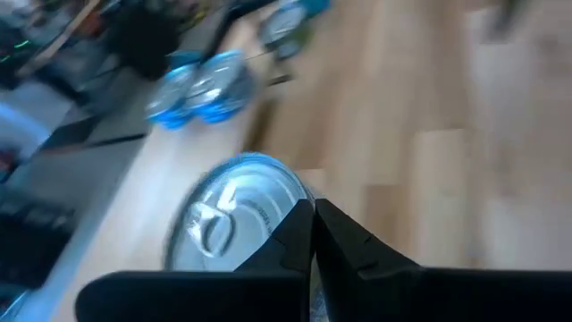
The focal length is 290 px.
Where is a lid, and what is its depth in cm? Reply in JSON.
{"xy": [219, 72], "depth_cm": 34.3}
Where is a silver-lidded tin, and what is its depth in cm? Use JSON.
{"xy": [245, 196], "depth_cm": 13.6}
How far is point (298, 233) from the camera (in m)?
0.075
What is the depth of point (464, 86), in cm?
25.5
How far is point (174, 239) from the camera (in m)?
0.146
